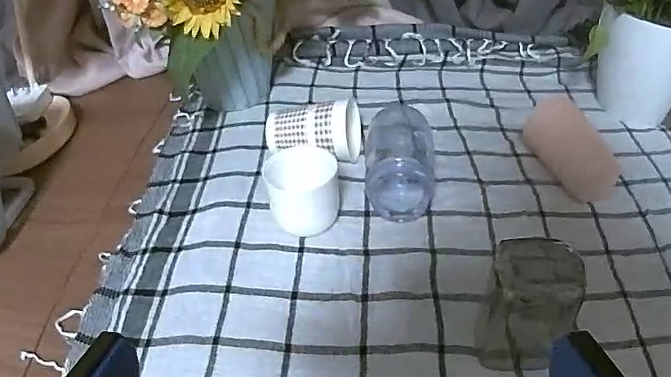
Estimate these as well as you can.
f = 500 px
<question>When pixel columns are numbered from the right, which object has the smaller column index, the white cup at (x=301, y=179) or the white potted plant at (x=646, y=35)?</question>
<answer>the white potted plant</answer>
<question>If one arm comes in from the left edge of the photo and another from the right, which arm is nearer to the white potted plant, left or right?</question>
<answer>right</answer>
